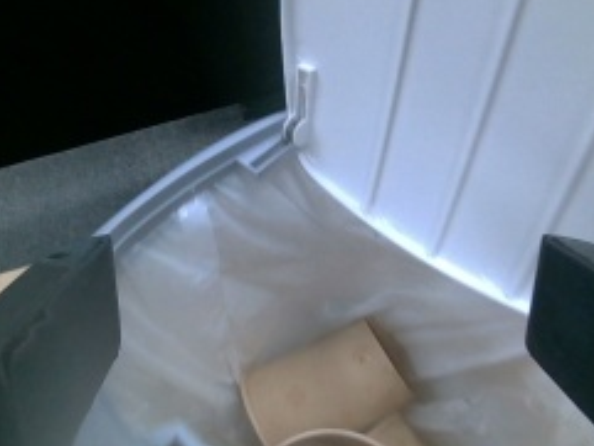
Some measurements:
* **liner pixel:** column 297, row 269
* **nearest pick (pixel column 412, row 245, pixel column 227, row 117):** pixel column 412, row 245
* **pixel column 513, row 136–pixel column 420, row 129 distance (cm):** 3.3
